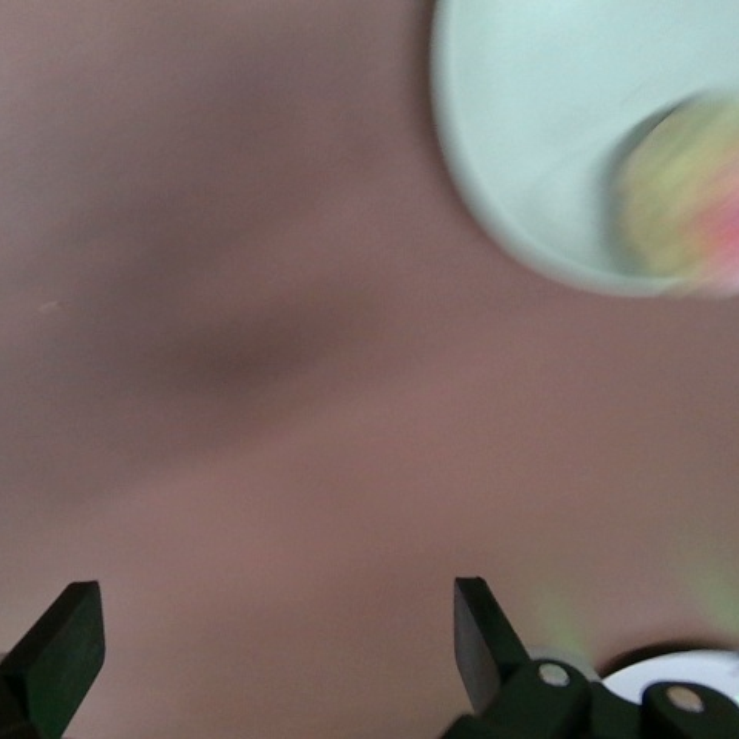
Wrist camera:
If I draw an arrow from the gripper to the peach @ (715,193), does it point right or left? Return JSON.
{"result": "right"}
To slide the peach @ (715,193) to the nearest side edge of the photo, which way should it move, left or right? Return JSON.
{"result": "right"}
